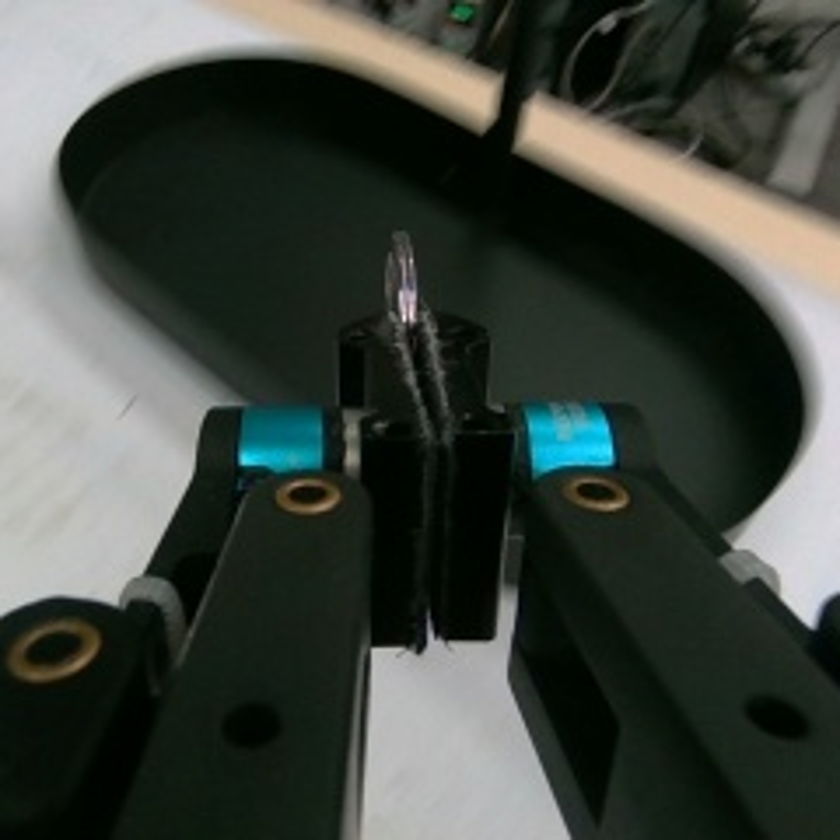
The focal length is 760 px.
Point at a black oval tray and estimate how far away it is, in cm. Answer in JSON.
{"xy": [246, 166], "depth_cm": 34.4}
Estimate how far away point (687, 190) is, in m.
0.365
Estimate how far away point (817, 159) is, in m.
1.434
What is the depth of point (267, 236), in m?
0.315
